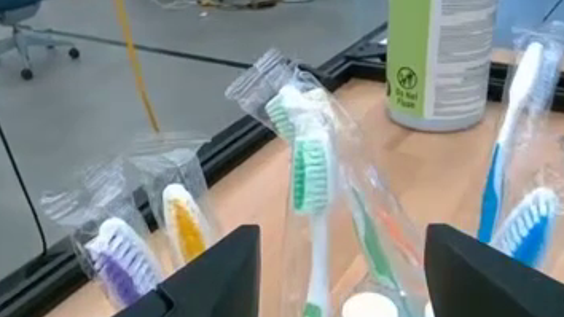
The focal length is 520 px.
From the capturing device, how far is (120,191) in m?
0.145

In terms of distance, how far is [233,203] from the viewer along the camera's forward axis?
1.475 ft

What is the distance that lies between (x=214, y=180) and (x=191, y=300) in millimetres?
405

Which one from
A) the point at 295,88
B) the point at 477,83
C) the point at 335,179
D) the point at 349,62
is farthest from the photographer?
the point at 349,62

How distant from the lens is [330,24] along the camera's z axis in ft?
12.043

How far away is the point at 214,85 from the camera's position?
2863 mm

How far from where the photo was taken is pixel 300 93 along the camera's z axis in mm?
207

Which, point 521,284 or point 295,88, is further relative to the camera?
point 295,88

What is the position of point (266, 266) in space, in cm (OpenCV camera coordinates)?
(-1.1, 7.8, 37.6)

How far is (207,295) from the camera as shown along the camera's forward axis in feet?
0.241

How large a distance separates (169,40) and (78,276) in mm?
3429

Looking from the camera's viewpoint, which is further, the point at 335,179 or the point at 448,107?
the point at 448,107

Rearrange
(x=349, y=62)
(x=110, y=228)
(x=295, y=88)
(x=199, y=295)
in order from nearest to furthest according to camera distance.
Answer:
(x=199, y=295), (x=110, y=228), (x=295, y=88), (x=349, y=62)

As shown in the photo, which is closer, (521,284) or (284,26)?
(521,284)

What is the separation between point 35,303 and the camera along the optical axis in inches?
13.64

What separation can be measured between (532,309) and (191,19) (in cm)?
421.7

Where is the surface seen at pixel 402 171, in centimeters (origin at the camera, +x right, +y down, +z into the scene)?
(11.1, 1.2, 47.3)

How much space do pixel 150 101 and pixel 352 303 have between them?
2660mm

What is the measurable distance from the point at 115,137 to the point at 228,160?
204.2cm

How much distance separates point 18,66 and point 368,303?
367.6 cm

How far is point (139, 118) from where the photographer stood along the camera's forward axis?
2.555m

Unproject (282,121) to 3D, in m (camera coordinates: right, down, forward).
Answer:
(0.000, -0.014, 0.201)

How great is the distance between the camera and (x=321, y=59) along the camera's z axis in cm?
308.1
